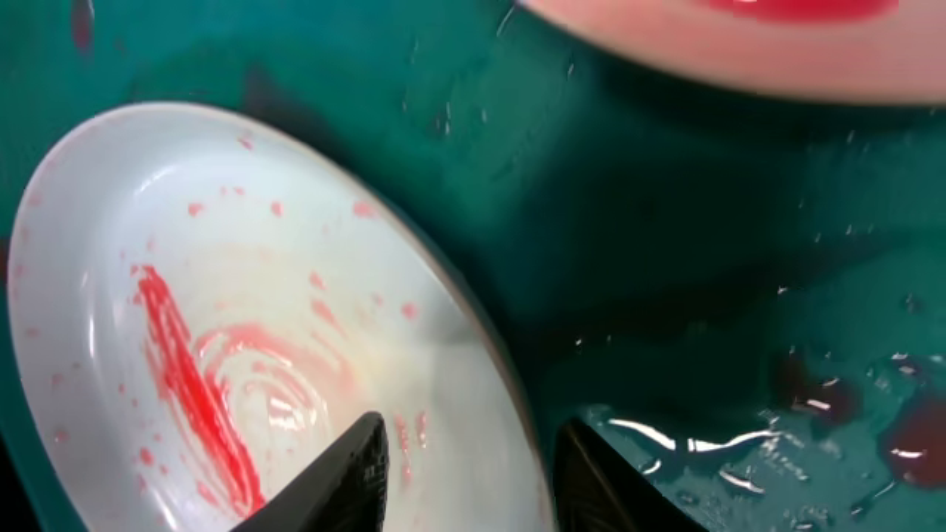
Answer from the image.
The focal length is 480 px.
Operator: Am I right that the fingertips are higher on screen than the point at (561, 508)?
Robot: yes
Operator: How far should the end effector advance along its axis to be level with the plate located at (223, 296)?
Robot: roughly 51 mm
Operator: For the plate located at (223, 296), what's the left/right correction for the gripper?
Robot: left: 72 mm
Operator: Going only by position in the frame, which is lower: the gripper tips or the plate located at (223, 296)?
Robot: the gripper tips
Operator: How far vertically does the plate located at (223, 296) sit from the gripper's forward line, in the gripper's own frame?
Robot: up: 5 mm
